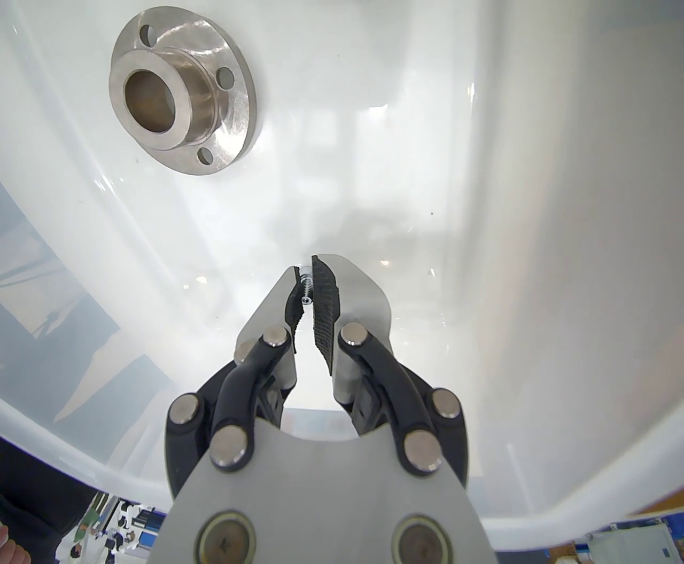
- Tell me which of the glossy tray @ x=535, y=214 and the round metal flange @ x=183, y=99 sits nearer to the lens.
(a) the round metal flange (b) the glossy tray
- a
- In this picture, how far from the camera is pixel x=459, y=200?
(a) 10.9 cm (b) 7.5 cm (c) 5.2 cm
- a
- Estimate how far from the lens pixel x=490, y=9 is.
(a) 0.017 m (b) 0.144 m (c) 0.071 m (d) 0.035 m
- c
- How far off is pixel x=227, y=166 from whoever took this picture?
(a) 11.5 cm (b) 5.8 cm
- a
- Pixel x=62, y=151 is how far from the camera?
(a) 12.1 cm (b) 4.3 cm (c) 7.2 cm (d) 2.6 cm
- a
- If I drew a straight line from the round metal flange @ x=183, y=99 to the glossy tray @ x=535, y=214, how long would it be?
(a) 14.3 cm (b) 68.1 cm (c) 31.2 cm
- a
